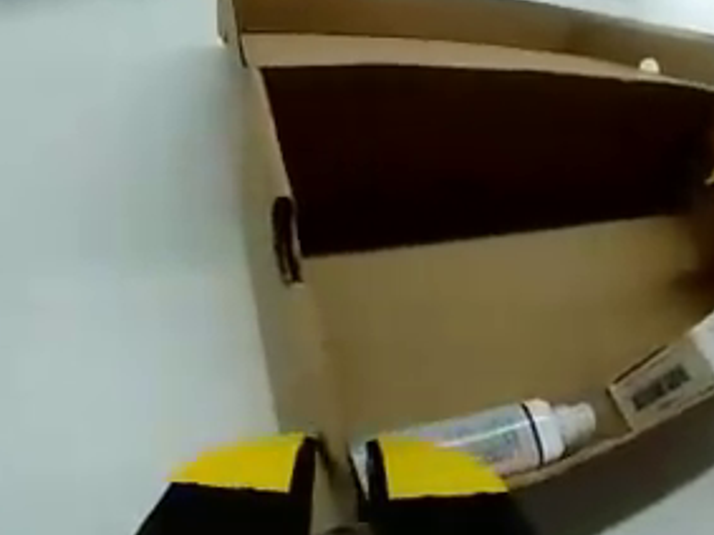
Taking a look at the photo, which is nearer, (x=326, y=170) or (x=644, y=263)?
(x=326, y=170)

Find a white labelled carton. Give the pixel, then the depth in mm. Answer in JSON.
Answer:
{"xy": [710, 346], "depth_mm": 181}

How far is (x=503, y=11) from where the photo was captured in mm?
354

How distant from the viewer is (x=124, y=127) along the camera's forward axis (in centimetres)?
27.0

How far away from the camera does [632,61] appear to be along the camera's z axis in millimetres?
341

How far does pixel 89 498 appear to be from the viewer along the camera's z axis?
169mm

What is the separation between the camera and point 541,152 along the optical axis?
0.26 metres

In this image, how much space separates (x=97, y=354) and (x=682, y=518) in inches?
10.97

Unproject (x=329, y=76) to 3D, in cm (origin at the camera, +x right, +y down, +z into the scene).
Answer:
(-1.0, -7.1, 19.1)

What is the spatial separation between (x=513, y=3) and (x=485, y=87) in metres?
0.19

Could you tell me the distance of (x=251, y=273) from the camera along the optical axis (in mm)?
235

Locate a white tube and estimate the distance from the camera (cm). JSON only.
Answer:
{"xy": [508, 430], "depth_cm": 18.5}

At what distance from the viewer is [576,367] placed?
0.783 ft

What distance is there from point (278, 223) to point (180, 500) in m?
0.09

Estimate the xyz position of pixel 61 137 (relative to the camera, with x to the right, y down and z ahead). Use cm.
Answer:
(-16.5, -6.8, 25.7)

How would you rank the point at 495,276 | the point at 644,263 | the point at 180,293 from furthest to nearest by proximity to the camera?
the point at 644,263
the point at 495,276
the point at 180,293

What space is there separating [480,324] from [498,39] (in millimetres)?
236

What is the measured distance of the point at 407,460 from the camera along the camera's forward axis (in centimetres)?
10.2

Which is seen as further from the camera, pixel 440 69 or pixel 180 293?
pixel 180 293

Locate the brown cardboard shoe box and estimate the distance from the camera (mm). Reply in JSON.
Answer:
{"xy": [457, 316], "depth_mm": 242}
